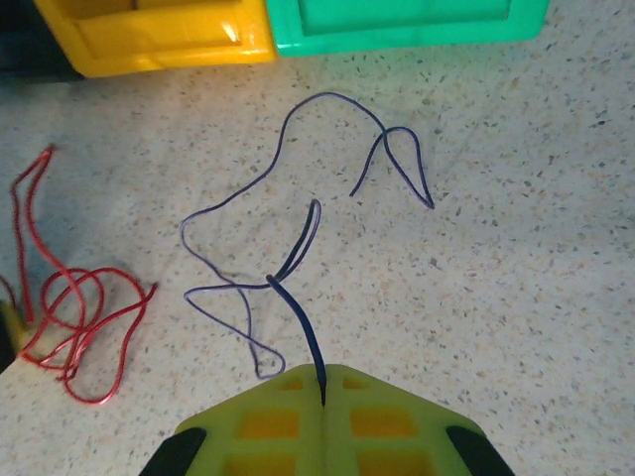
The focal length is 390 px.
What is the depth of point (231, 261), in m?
0.222
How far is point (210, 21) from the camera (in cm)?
19.0
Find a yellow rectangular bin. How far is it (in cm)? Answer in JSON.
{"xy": [106, 37], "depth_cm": 20.4}
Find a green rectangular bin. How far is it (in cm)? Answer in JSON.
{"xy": [310, 27], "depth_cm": 18.1}
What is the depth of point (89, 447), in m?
0.233
